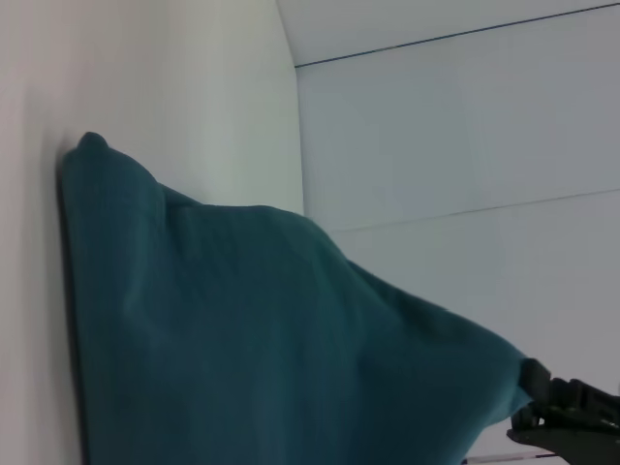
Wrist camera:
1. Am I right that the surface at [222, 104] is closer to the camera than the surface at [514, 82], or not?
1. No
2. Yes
2.
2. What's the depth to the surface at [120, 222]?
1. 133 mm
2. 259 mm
2.
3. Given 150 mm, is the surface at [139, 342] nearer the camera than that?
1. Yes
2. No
2.
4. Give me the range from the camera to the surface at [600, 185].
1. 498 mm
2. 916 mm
2.
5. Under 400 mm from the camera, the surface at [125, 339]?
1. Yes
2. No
1.
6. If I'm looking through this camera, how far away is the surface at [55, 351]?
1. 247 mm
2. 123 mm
1.
